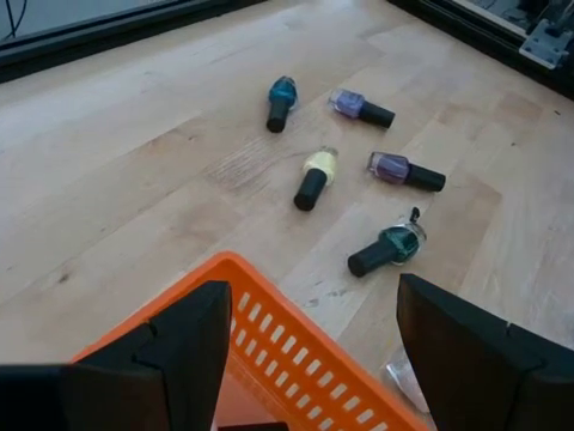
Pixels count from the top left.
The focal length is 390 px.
The separation between the fingertips and the basket at (304, 372) measures 8.1 centimeters.
